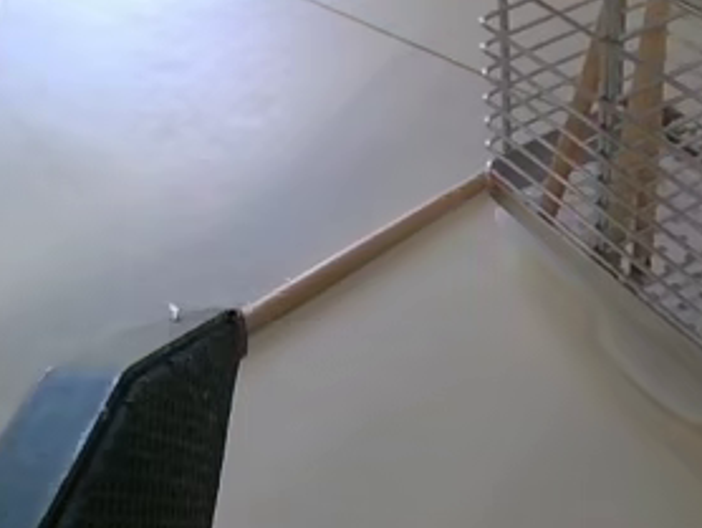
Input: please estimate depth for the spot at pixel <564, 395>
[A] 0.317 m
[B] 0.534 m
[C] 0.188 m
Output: [A]
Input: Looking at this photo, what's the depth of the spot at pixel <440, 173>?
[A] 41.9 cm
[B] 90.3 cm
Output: [A]
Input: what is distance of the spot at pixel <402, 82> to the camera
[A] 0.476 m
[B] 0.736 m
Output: [A]
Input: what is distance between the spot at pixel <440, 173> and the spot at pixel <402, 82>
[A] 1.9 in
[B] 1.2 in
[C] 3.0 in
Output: [C]
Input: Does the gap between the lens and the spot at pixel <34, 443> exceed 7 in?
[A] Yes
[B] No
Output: [B]
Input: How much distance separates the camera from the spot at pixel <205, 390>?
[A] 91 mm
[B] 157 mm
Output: [A]
